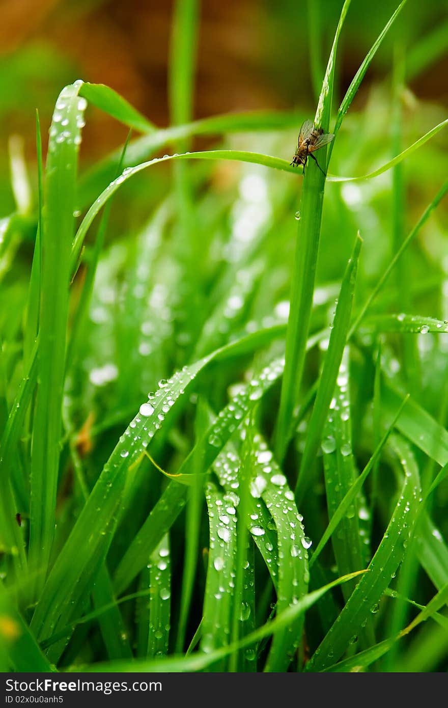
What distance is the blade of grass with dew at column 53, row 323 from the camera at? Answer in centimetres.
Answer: About 9.9 cm
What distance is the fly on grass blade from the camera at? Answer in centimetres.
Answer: About 10.3 cm
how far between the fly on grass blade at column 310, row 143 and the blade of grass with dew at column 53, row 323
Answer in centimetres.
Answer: About 4.6 cm
